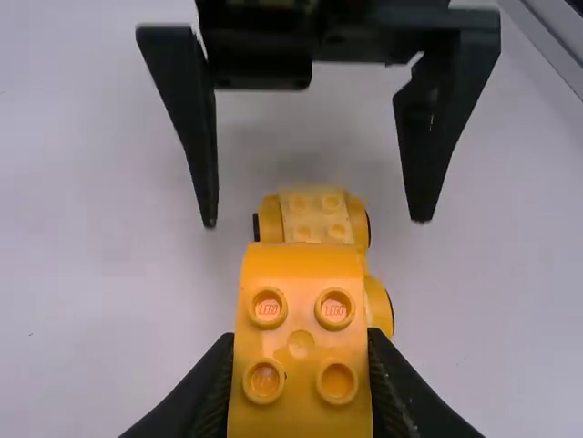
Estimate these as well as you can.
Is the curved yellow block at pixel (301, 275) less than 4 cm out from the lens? no
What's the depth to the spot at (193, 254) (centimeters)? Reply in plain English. The range from the camera to the spot at (193, 254) is 20.0 cm.
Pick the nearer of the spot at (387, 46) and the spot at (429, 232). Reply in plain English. Comparing the spot at (387, 46) and the spot at (429, 232), the smaller distance from the camera belongs to the spot at (387, 46).
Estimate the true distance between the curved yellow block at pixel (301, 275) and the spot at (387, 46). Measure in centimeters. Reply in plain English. Straight-line distance, the curved yellow block at pixel (301, 275) to the spot at (387, 46): 11.3 cm.
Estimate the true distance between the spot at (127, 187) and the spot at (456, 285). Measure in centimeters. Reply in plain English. In the real scene, the spot at (127, 187) and the spot at (456, 285) are separated by 20.5 cm, point to point.
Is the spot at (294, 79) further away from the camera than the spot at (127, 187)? no
